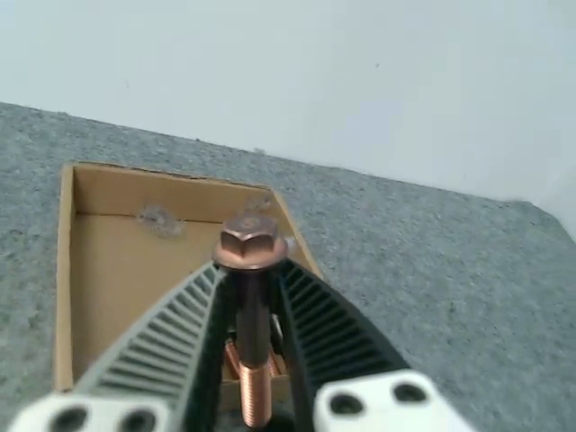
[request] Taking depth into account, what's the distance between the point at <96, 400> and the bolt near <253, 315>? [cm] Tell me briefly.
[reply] Around 5.7 centimetres, point to point.
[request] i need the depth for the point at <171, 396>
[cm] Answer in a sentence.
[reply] I'd say 7.8 centimetres.
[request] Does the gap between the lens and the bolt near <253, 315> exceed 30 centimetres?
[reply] No.
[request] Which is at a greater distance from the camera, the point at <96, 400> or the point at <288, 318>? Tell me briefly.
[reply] Farther: the point at <288, 318>
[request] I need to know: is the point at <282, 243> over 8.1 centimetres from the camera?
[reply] Yes.
